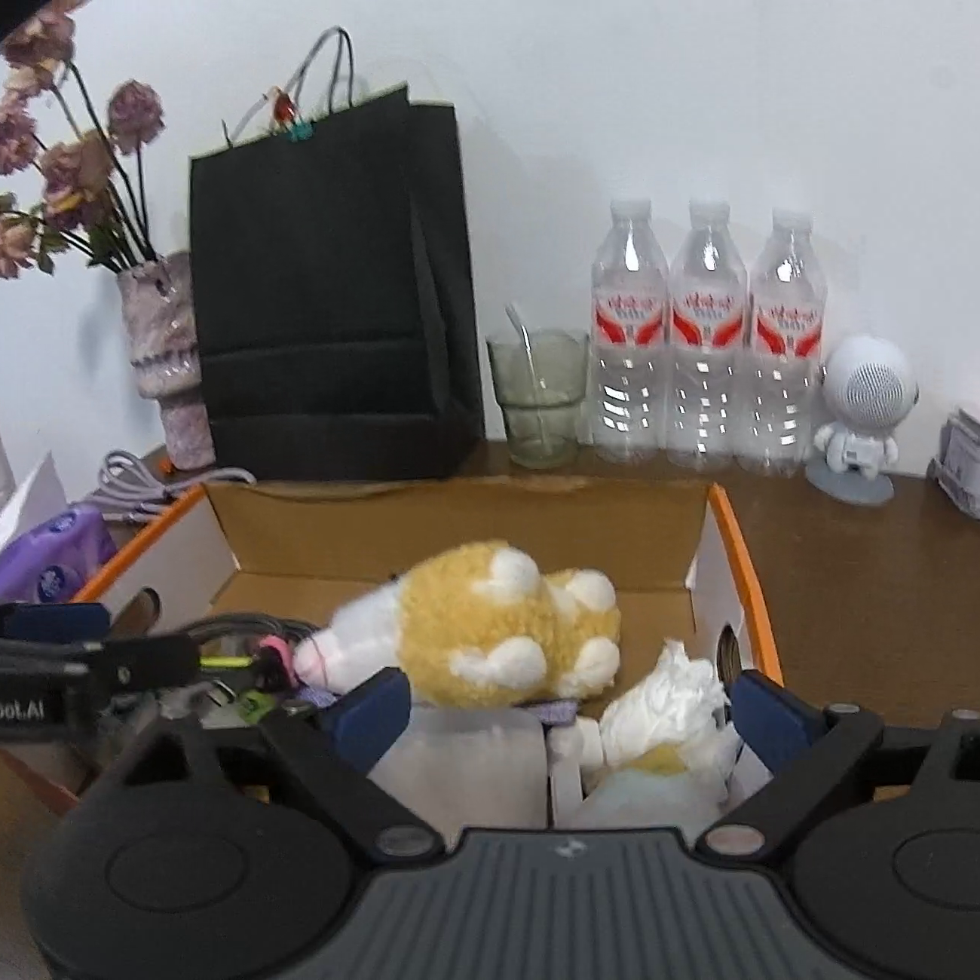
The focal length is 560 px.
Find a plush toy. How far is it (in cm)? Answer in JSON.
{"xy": [472, 624], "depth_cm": 18.4}
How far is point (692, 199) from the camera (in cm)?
39.2
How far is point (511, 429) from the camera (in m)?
0.49
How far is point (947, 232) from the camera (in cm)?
34.9
